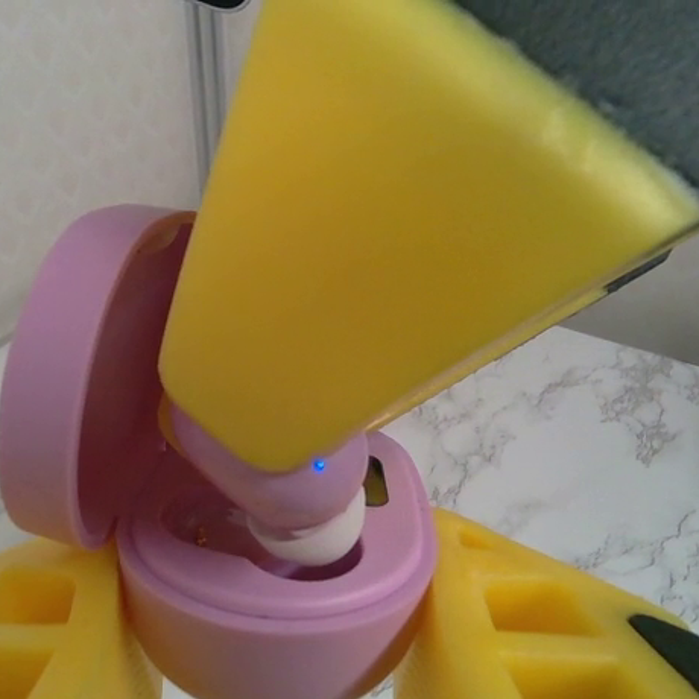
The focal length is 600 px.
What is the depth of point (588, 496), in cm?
47.2
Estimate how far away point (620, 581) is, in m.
0.41
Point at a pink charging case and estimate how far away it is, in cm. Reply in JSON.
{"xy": [266, 637], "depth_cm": 6.0}
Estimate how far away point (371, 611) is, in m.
0.06
